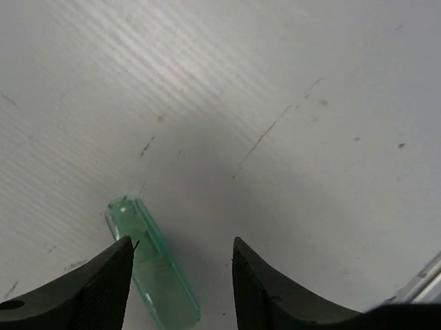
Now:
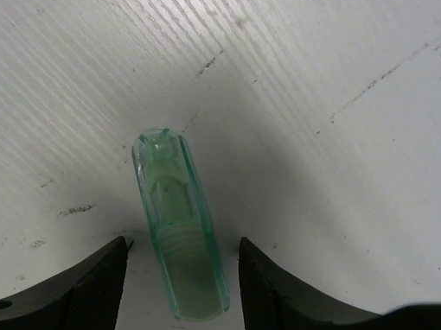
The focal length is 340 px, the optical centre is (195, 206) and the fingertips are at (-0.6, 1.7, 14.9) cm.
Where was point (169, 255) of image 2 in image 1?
[147, 286]
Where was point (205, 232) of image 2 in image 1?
[170, 264]
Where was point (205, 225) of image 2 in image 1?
[168, 258]
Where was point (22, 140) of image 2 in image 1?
[30, 222]
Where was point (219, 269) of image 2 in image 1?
[186, 290]
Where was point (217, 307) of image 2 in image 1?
[191, 319]
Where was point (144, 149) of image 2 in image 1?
[113, 212]
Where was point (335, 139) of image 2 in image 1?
[246, 179]
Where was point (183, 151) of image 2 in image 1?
[139, 209]
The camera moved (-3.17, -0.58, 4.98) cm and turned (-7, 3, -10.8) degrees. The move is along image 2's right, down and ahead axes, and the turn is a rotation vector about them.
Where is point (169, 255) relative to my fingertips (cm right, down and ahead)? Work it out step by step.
In image 1: (147, 286)
Lens distortion: small
With the camera's turn undone = (147, 286) rotated by (7, -3, 10.8) degrees = (120, 232)
Parallax in x = 120 - 169 = -49 px
Pixels from centre = 120 - 195 = -75 px
Depth = (focal length * move right - pixels from centre * move ahead) / parallax = (340 * (-3.17) - (-75) * 4.98) / (-49) = (-1077.8 - (-373.5)) / (-49) = -704.3 / (-49) = 14.4 cm
Right of the camera = (x - centre x) * depth / focal length = (169 - 195) * 14.4 / 340 = -1.1 cm
Down from the camera = (y - centre y) * depth / focal length = (255 - 206) * 14.4 / 340 = 2.1 cm
From the fingertips = (right, down, depth) - fingertips = (-1.1, 2.1, 14.4) - (-0.6, 1.7, 14.9) = (-0.5, 0.4, -0.5) cm
Would closing now pinch that exact spot? yes
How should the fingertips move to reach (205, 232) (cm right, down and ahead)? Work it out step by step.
In image 1: (170, 264)
Lens distortion: small
With the camera's turn undone = (170, 264) rotated by (7, -3, 10.8) degrees = (146, 215)
Parallax in x = 146 - 205 = -59 px
Pixels from centre = 146 - 195 = -49 px
Depth = (focal length * move right - pixels from centre * move ahead) / parallax = (340 * (-3.17) - (-49) * 4.98) / (-59) = (-1077.8 - (-244.02)) / (-59) = -833.78 / (-59) = 14.1 cm
Right of the camera = (x - centre x) * depth / focal length = (205 - 195) * 14.1 / 340 = 0.4 cm
Down from the camera = (y - centre y) * depth / focal length = (232 - 206) * 14.1 / 340 = 1.1 cm
From the fingertips = (right, down, depth) - fingertips = (0.4, 1.1, 14.1) - (-0.6, 1.7, 14.9) = (1.0, -0.6, -0.8) cm
Would closing now pinch that exact spot? yes
